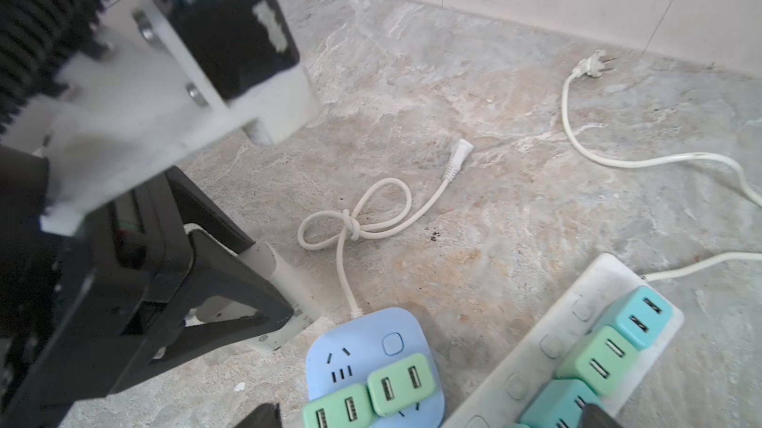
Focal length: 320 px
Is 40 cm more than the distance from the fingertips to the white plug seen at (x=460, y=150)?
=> yes
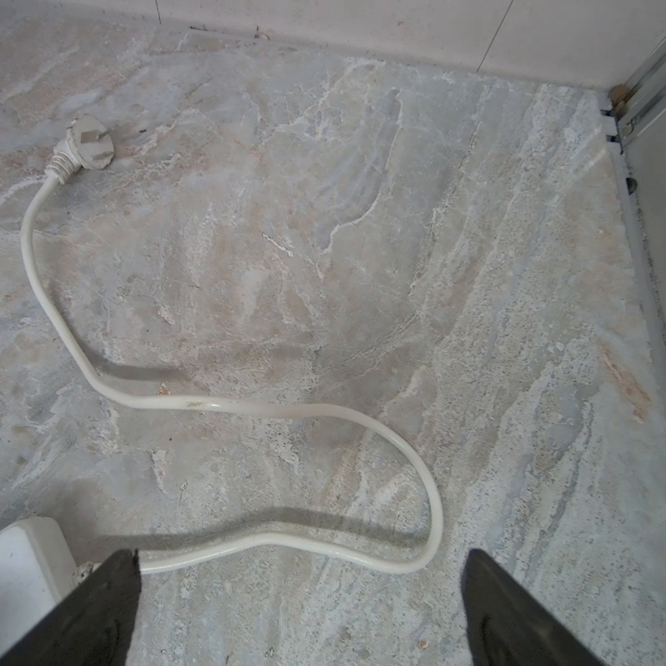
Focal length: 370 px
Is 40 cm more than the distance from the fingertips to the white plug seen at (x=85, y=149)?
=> yes
